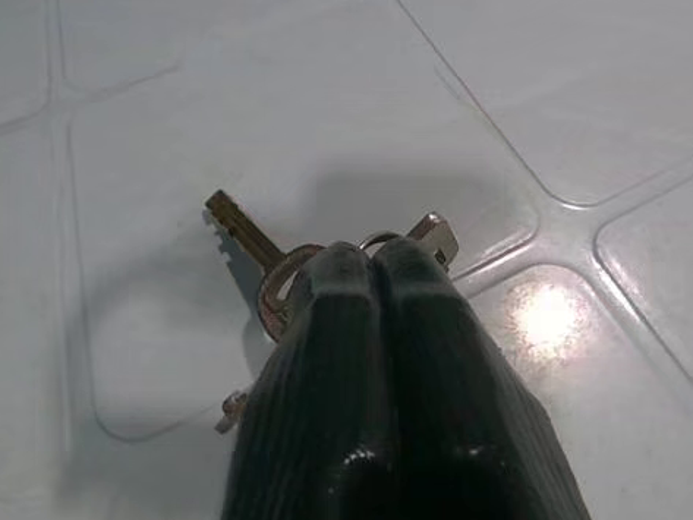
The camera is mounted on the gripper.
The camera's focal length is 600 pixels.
depth at the surface at x=430, y=194	144 millimetres
depth at the surface at x=126, y=182	155 millimetres
depth at the surface at x=393, y=79	168 millimetres
depth at the surface at x=432, y=205	142 millimetres
